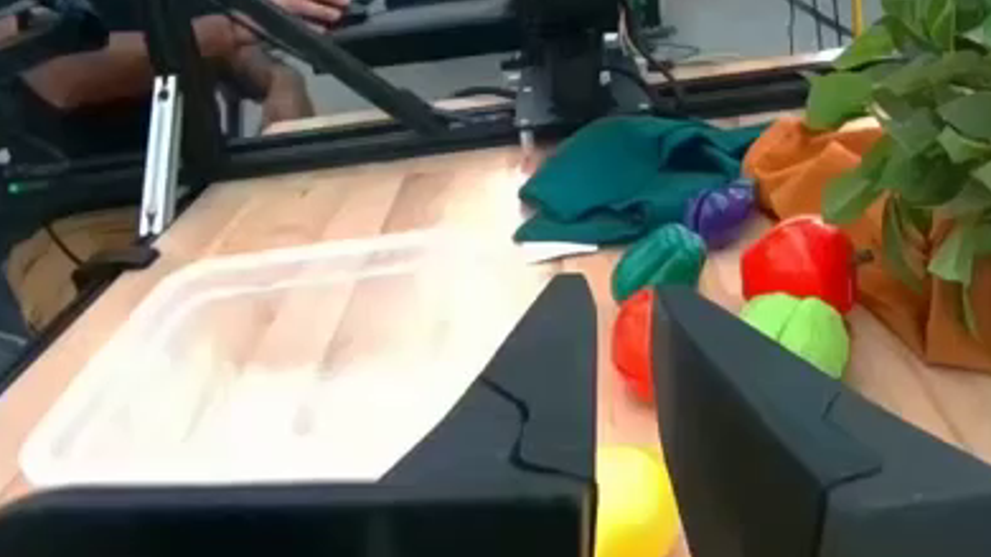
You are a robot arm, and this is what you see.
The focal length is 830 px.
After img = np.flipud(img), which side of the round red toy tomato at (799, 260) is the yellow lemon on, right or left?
Left
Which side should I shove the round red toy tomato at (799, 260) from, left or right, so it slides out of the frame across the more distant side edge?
Right
